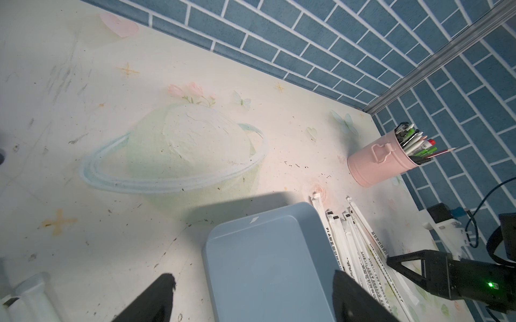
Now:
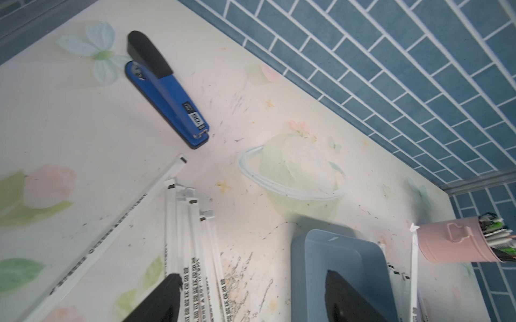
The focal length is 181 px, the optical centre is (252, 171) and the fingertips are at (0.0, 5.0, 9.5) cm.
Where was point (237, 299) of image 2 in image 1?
out of view
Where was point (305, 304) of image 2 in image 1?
out of view
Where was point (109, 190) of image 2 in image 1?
out of view
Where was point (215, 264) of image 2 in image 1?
out of view
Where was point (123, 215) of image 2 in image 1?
out of view
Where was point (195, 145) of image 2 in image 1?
out of view
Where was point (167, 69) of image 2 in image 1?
out of view
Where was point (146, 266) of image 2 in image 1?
out of view
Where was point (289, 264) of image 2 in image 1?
[203, 279]
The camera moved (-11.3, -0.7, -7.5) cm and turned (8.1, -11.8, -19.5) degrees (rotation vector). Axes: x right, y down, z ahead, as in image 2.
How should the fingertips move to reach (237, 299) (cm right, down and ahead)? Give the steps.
Match in image 1: out of view, so can't triangulate
Depth ≈ 23.2 cm
Right of the camera ≈ -1.8 cm
Down from the camera ≈ 15.3 cm
From the fingertips = (right, down, depth) − fingertips = (-1.8, 15.3, 23.2) − (0.0, 5.0, 9.5) = (-1.8, 10.3, 13.7) cm
Between the fingers? no
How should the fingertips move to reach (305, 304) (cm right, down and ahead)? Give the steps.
Match in image 1: out of view, so can't triangulate
Depth ≈ 23.3 cm
Right of the camera ≈ 6.9 cm
Down from the camera ≈ 16.0 cm
From the fingertips = (right, down, depth) − fingertips = (6.9, 16.0, 23.3) − (0.0, 5.0, 9.5) = (6.9, 11.0, 13.8) cm
Between the fingers? no
